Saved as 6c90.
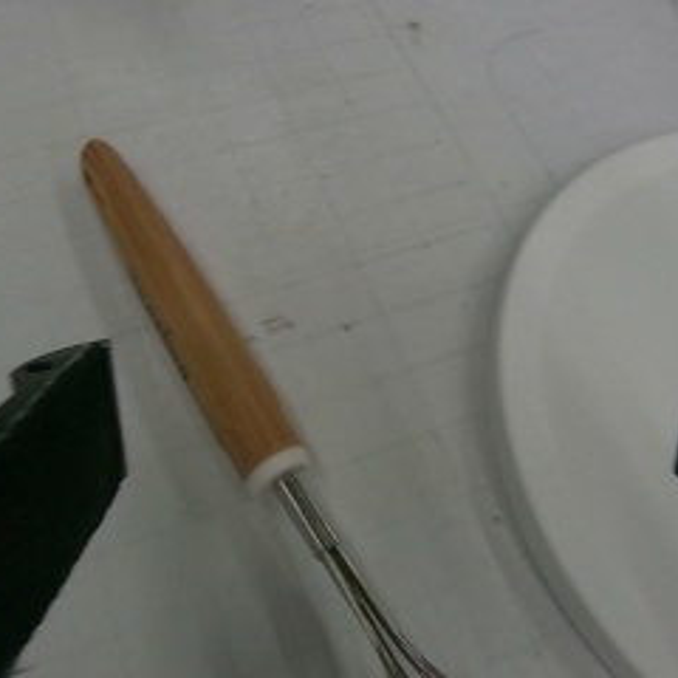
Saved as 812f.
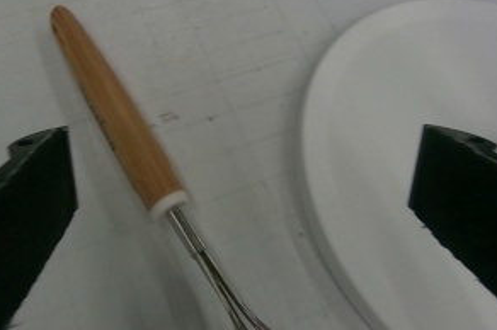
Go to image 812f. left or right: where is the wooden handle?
left

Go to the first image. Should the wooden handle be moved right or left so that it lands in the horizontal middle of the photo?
right

